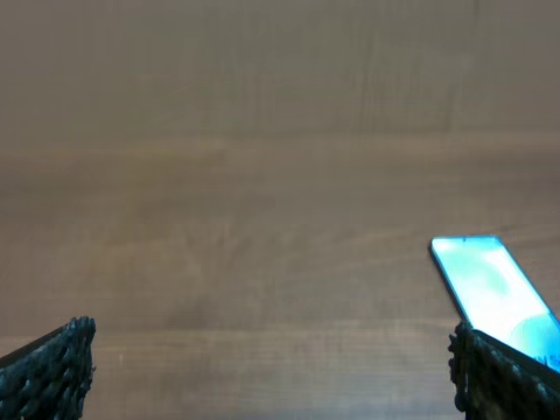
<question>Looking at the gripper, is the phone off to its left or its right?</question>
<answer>Right</answer>
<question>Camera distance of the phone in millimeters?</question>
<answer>329 mm</answer>
